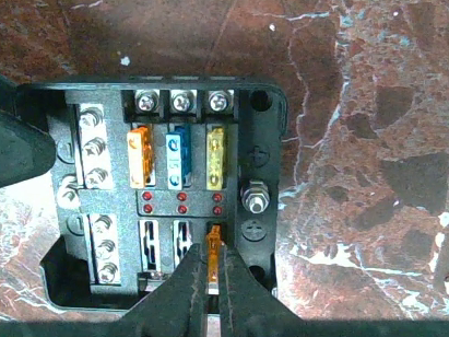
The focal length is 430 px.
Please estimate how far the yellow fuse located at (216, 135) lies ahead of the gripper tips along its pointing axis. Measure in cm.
About 2.3 cm
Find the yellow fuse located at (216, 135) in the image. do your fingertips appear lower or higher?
Lower
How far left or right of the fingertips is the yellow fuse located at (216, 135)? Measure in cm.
0.5 cm to the right
